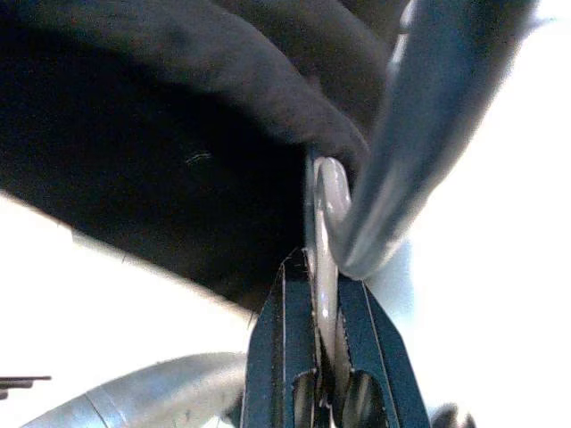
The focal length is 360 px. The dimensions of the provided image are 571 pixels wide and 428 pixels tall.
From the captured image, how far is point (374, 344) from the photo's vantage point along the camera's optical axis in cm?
6.9

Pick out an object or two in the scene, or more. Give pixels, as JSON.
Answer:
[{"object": "pale hanger wire", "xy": [326, 209]}]

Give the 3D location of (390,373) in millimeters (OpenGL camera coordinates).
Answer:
(19, -29, -65)

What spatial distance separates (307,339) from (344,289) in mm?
14

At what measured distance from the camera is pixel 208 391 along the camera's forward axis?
0.420m

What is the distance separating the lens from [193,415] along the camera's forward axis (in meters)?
0.396

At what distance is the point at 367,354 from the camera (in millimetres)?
67

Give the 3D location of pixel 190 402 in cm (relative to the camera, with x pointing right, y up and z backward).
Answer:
(-10.2, -21.1, -39.7)

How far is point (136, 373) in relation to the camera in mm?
385

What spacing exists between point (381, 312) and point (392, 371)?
0.039 feet

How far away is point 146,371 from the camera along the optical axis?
0.392 m

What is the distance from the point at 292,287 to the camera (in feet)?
0.254

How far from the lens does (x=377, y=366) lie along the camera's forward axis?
66 millimetres
